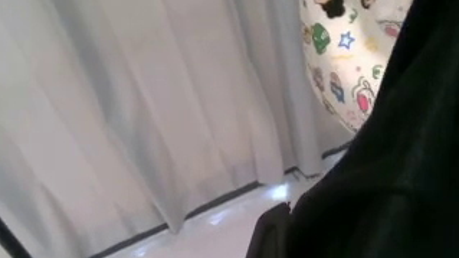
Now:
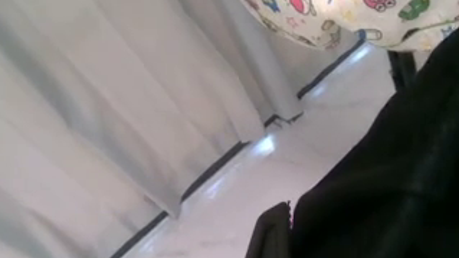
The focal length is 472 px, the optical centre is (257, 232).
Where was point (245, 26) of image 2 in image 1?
[297, 87]
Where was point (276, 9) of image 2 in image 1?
[342, 100]
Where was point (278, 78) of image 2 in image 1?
[310, 137]
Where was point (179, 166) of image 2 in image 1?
[194, 187]
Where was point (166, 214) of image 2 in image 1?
[166, 226]
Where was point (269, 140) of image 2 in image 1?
[284, 188]
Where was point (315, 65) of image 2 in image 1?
[346, 134]
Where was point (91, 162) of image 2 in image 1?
[115, 159]
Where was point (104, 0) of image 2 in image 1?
[178, 21]
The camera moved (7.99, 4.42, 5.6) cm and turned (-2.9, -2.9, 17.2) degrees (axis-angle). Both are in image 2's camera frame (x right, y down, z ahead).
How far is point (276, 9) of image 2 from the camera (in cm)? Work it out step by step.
Match in image 1: (342, 100)
Lens distortion: small
With the camera's turn undone = (342, 100) rotated by (2.9, 2.9, -17.2) degrees = (320, 49)
Disparity in x = 320 - 276 = 44 px
Pixels from centre = 320 - 257 = 63 px
Depth = (focal length · move right - pixels from centre · move ahead) / disparity = (472 · 7.99 - 63 · 5.6) / 44 = (3771.28 - 352.8) / 44 = 3418.48 / 44 = 77.7 cm
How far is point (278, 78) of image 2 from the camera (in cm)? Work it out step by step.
Match in image 1: (310, 137)
Lens distortion: small
With the camera's turn undone = (310, 137) rotated by (2.9, 2.9, -17.2) degrees = (300, 96)
Disparity in x = 300 - 278 = 22 px
Pixels from centre = 300 - 257 = 43 px
Depth = (focal length · move right - pixels from centre · move ahead) / disparity = (472 · 7.99 - 43 · 5.6) / 22 = (3771.28 - 240.8) / 22 = 3530.48 / 22 = 160.5 cm
